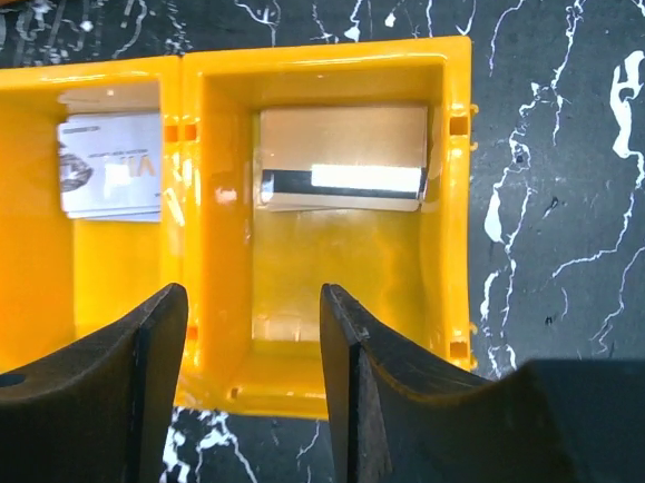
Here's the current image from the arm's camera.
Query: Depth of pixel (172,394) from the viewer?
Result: 12.7 cm.
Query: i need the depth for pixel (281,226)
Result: 28.1 cm.
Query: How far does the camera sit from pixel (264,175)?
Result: 26.9 cm.
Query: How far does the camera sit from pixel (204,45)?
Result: 28.3 cm.
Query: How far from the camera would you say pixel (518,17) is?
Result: 26.0 cm.
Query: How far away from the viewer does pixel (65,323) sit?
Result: 29.3 cm.
